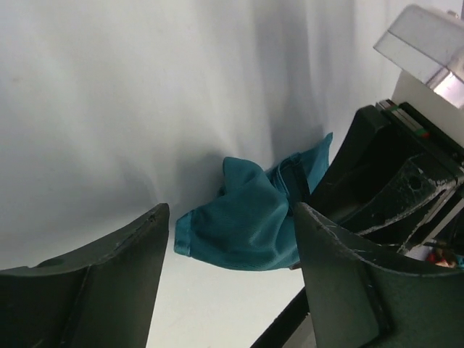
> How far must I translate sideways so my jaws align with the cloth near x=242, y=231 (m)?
right: 0.007 m
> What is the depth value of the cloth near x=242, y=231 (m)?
0.158 m
